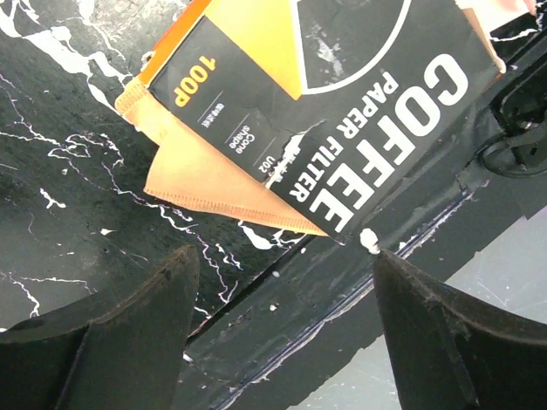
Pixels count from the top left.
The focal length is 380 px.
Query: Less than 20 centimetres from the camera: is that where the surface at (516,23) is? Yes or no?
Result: no
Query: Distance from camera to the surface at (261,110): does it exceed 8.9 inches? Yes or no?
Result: no
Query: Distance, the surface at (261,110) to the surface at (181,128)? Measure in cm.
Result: 3.9 centimetres
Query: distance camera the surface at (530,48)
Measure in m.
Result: 0.255 metres
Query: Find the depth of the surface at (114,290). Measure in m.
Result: 0.100 metres
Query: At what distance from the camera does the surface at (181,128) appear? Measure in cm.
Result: 18.2 centimetres
